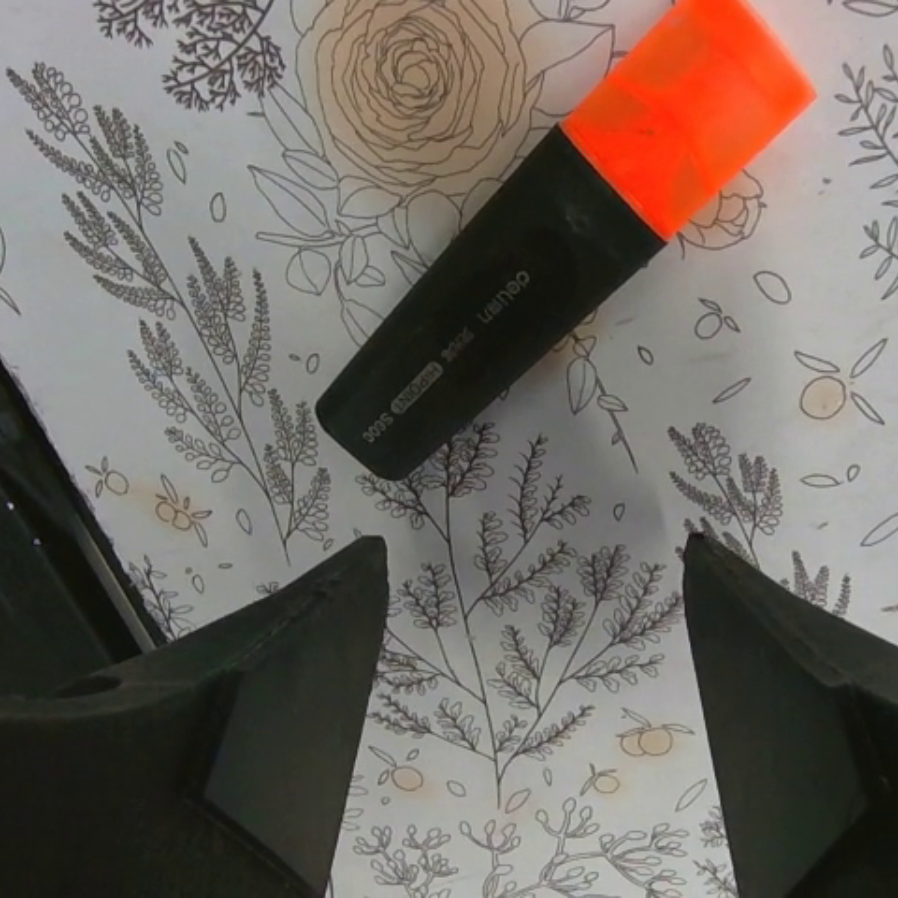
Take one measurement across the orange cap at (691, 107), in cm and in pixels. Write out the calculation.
Real span ≈ 2.6 cm
Opposite edges: (634, 48), (746, 164)
Apparent span = √((746 − 634)² + (164 − 48)²) = 161 px
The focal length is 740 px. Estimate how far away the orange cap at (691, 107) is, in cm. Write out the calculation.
Depth = focal length × real span ÷ apparent span = 740 × 2.6 ÷ 161 = 12.0 cm
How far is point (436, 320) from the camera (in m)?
0.134
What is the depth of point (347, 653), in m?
0.118
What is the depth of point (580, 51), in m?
0.126
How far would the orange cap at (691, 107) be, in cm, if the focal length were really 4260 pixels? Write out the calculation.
Depth = focal length × real span ÷ apparent span = 4260 × 2.6 ÷ 161 = 68.8 cm
